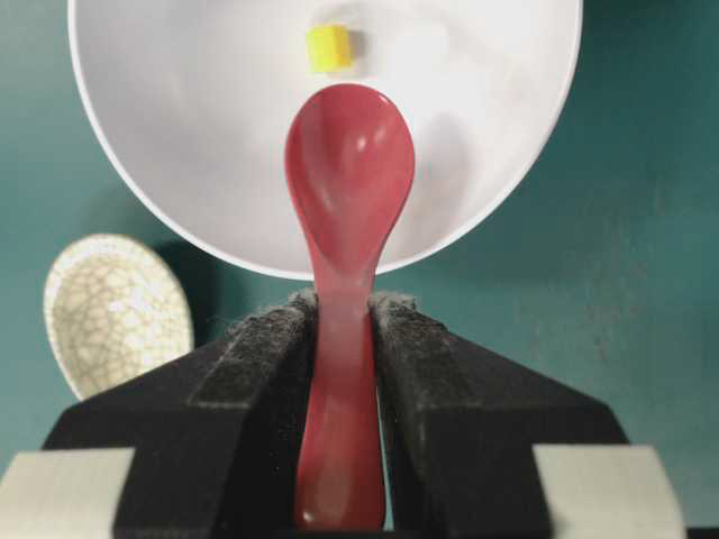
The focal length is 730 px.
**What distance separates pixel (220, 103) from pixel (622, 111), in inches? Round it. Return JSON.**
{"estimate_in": 6}

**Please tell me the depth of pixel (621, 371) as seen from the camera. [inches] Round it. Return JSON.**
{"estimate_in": 11}

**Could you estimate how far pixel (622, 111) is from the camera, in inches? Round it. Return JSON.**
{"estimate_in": 10}

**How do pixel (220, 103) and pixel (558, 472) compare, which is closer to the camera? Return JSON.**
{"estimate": "pixel (558, 472)"}

